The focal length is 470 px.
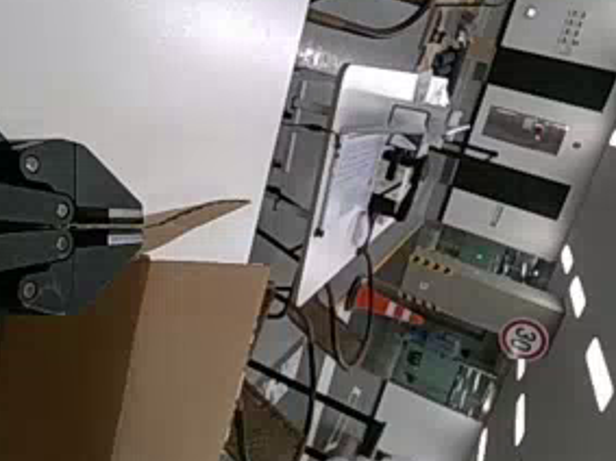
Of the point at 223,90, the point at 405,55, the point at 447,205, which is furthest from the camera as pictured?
the point at 447,205

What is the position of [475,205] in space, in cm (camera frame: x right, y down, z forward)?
(341.1, -50.8, 939.5)

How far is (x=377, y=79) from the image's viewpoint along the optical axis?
1.153 meters

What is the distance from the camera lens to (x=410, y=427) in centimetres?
1018.7

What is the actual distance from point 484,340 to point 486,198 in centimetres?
310.8

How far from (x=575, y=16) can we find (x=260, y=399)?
939.7cm

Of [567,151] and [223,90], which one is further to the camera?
[567,151]

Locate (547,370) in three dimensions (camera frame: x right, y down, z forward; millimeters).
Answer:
(3629, 2131, 6936)

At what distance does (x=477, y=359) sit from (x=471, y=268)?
2869 millimetres

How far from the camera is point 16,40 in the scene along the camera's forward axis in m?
0.256

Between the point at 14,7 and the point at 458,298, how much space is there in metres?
8.401

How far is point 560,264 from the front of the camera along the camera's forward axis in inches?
344.35

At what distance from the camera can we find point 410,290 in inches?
330.51

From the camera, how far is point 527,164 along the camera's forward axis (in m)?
8.950

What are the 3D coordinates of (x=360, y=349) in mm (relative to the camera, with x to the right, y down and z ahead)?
(245, 549, 2173)

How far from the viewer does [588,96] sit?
27.505 feet

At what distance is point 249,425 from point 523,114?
892.7 centimetres

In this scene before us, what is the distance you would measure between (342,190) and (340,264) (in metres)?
0.316

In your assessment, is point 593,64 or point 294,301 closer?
point 294,301

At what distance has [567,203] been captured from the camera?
8772 mm

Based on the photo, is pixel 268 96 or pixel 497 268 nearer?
pixel 268 96

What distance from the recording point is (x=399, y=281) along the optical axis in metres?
8.638

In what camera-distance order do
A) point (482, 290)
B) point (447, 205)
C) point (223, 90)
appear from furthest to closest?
1. point (447, 205)
2. point (482, 290)
3. point (223, 90)
